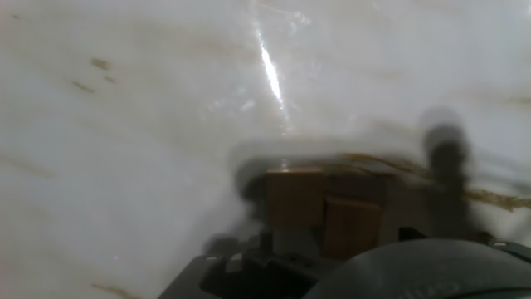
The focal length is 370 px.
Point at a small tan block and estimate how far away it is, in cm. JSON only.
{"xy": [295, 183], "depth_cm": 19.5}
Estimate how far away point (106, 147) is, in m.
0.222
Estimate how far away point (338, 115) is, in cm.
22.2
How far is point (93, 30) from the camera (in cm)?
21.7
